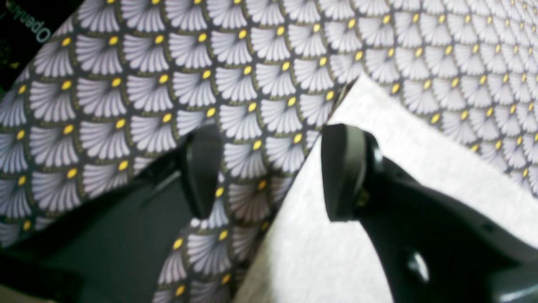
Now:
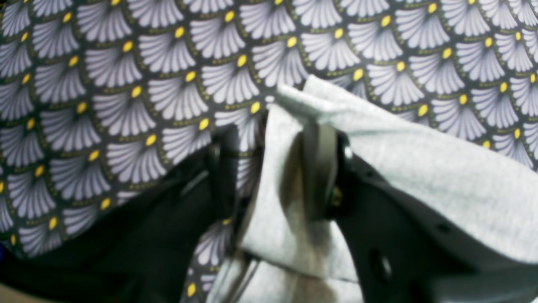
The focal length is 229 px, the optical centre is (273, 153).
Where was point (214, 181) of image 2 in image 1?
on the gripper
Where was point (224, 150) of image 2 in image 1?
on the gripper
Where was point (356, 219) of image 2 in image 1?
on the gripper
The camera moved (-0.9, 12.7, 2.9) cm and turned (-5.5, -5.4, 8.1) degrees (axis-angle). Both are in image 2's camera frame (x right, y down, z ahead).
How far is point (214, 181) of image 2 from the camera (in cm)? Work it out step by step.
In image 1: it moves with the camera, so can't triangulate
Estimated depth ≈ 8.9 cm
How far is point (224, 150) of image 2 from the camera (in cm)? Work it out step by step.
In image 1: it moves with the camera, so can't triangulate
Estimated depth ≈ 9.4 cm
